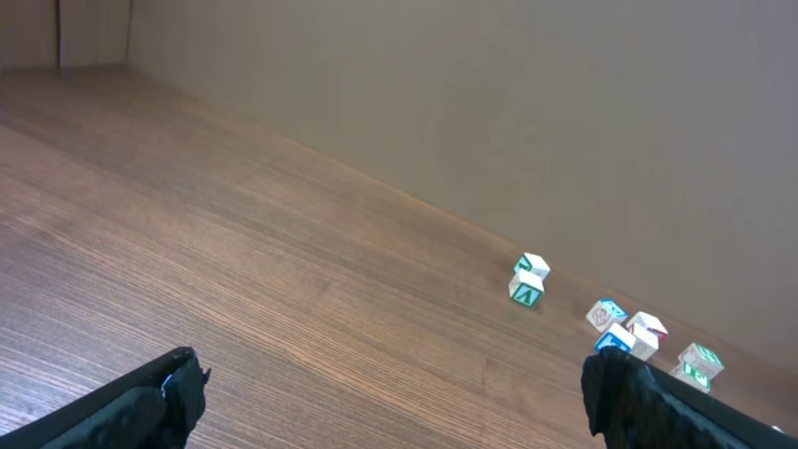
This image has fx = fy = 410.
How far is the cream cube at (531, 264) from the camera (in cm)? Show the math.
True span ≈ 4.0 cm
Opposite edges: (519, 261), (548, 270)
Apparent span = sqrt((548 - 519)^2 + (270 - 261)^2) = 30 px
Depth = focal length * true span / apparent span = 410 * 4.0 / 30 = 54.7 cm
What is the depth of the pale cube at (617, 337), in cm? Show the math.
True span ≈ 4.2 cm
Opposite edges: (600, 337), (635, 338)
Apparent span = sqrt((635 - 600)^2 + (338 - 337)^2) = 35 px
Depth = focal length * true span / apparent span = 410 * 4.2 / 35 = 49.2 cm
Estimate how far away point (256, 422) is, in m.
0.250
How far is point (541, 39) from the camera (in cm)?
51.4
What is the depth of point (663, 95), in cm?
51.3
